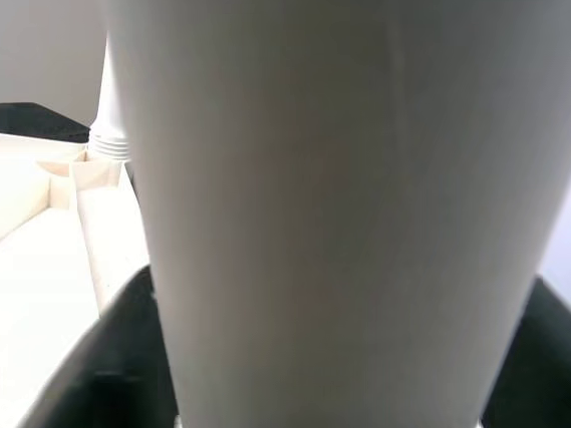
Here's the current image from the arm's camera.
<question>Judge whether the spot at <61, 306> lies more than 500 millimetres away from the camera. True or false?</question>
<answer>False</answer>
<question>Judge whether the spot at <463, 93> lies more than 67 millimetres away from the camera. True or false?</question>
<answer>False</answer>
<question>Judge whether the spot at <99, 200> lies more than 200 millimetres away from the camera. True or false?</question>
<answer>True</answer>
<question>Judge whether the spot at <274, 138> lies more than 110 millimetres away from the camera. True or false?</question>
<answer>False</answer>
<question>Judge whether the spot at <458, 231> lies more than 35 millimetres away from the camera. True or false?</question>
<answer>True</answer>
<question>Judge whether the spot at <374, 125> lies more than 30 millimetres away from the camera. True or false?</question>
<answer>True</answer>
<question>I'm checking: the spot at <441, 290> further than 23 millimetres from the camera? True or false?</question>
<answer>True</answer>
